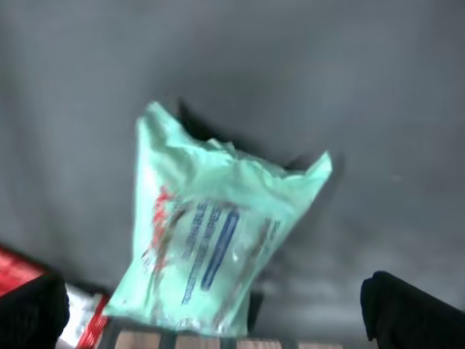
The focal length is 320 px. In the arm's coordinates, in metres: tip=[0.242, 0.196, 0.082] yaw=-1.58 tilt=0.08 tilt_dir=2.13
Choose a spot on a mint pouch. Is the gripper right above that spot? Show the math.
Mint pouch: at (222, 203)
Going straight down, the gripper lands at: (223, 215)
Gap right in the picture ≈ -0.001 m
Gap up in the picture ≈ 0.004 m
Picture right, in the arm's axes = (cos(yaw), sin(yaw)) = (cos(-1.58), sin(-1.58)) = (-0.009, -1.000)
Picture up, in the arm's axes = (-sin(yaw), cos(yaw)) = (1.000, -0.009)
Move = gap right · picture right + gap up · picture up = -0.001 · (-0.009, -1.000) + 0.004 · (1.000, -0.009) = (0.004, 0.001) m
Goal = tip + move = (0.242, 0.196) + (0.004, 0.001) = (0.246, 0.197) m
Distance to move = √(0.004² + 0.001²) = 0.004 m
Lined up (within 0.02 m)? 0.004 < 0.02, so yes
